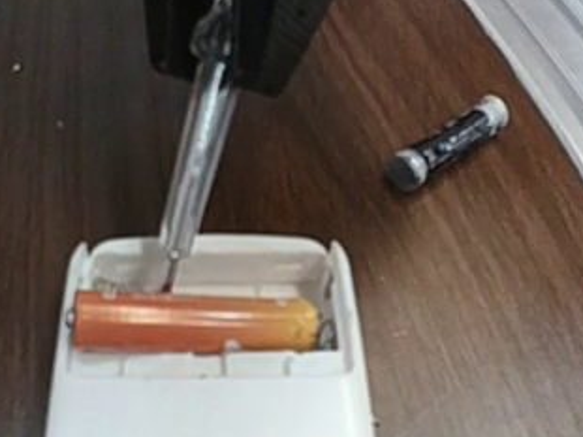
Question: If the arm adds an item to the left end of the row formed by the remote control and the dark battery at (x=448, y=142), which one does it go next to, the dark battery at (x=448, y=142) or the remote control?
[A] the dark battery [B] the remote control
Answer: B

Question: Facing the camera, which way do I nudge the dark battery at (x=448, y=142) so it gets nearer the remote control, my right or left?
[A] left [B] right
Answer: B

Question: Moving at the same steady speed straight from the camera, which could the gripper reach last, the dark battery at (x=448, y=142) or the remote control?
[A] the dark battery [B] the remote control
Answer: A

